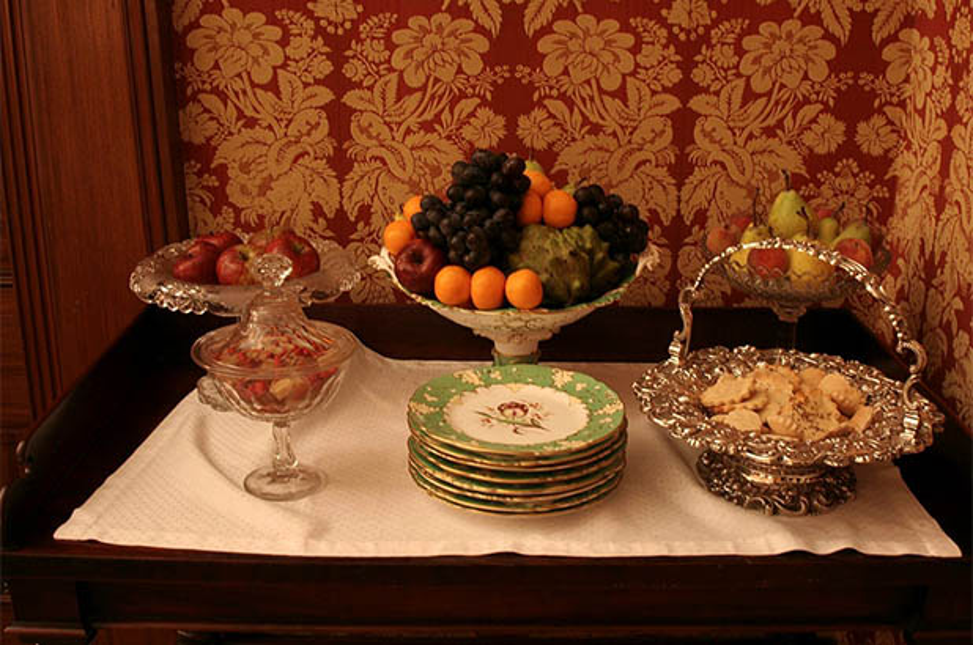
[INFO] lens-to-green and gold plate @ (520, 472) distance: 1.59 m
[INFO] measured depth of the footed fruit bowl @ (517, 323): 1.77 m
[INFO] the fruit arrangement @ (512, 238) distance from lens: 1.79 m
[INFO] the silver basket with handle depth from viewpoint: 1.57 m
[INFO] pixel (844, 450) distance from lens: 1.56 m
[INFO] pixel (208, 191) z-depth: 2.16 m
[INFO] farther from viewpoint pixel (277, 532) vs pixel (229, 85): pixel (229, 85)
